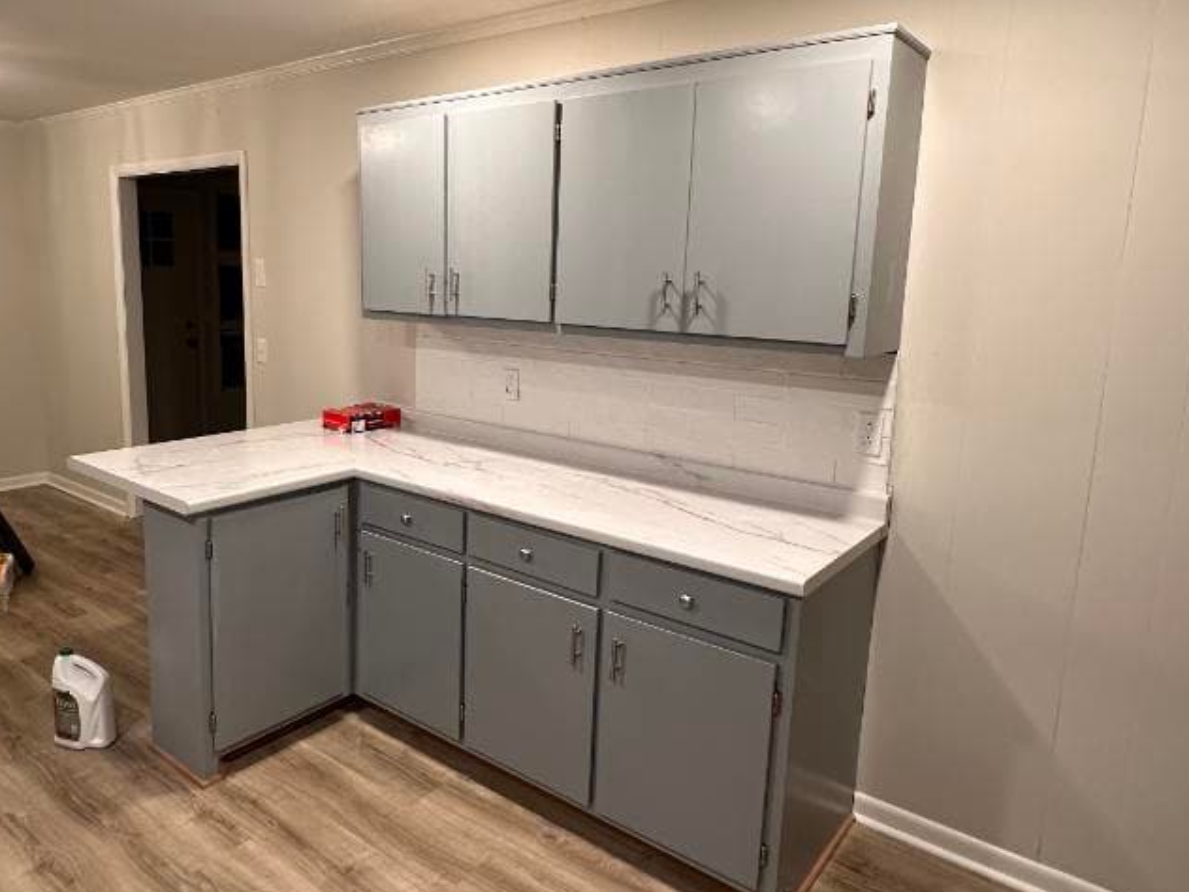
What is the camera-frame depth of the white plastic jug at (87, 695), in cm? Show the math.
Edges: (73, 651), (82, 751)
True size parallel to the image plane ≈ 33.5 cm
Size in the image = √((82 - 73)² + (751 - 651)²) = 100 px
Focal length ≈ 820 px
Depth = focal length × true size / size in the image = 820 × 33.5 / 100 = 274.7 cm
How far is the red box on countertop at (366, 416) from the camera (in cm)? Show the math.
Edges: (320, 421), (402, 414)
True size parallel to the image plane ≈ 34.8 cm
Size in the image = √((402 - 320)² + (421 - 414)²) = 82 px
Depth = focal length × true size / size in the image = 820 × 34.8 / 82 = 348.0 cm
